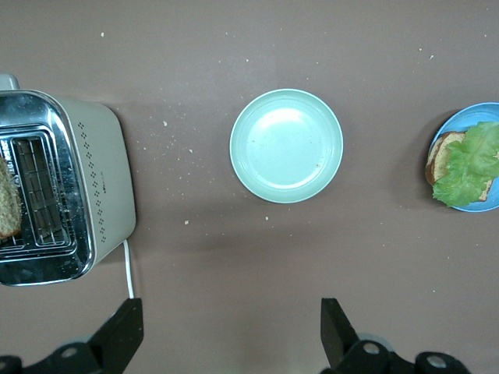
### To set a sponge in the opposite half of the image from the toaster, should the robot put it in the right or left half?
right

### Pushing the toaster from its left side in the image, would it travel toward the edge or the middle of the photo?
the middle

